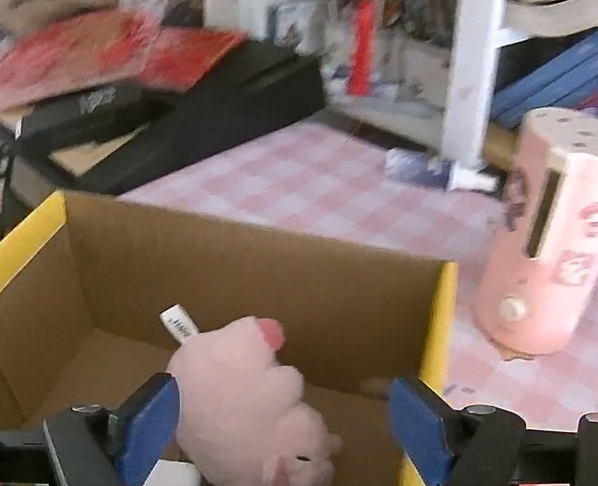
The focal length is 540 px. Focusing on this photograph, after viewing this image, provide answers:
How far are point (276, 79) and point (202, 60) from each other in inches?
4.42

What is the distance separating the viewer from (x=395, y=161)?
1.818 ft

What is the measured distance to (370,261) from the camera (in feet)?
0.905

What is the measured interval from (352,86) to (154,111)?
0.232 metres

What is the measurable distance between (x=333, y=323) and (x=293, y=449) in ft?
0.260

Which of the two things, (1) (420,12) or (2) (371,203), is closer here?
(2) (371,203)

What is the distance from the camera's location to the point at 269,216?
0.506 metres

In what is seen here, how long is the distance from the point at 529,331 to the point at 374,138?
38.2cm

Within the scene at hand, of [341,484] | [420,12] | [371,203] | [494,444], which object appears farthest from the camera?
[420,12]

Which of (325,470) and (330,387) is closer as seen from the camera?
(325,470)

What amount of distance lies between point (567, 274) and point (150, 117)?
478 mm

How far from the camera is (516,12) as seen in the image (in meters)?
0.481

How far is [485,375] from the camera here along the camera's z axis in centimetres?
35.5

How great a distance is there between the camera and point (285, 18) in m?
0.814

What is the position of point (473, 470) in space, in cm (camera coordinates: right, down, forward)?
(2.6, 3.3, 7.3)

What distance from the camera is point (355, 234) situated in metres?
0.488

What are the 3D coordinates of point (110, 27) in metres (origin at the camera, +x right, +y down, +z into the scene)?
(-0.312, -0.362, 0.821)

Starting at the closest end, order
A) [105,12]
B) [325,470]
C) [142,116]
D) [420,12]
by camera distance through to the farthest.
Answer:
[325,470], [142,116], [420,12], [105,12]

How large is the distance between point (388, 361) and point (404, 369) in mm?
11

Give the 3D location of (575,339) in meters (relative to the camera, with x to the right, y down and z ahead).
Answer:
(0.218, 0.074, 0.384)

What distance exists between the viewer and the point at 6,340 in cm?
27.6

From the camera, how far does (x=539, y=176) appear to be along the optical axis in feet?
1.000

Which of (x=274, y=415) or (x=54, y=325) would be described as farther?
(x=54, y=325)
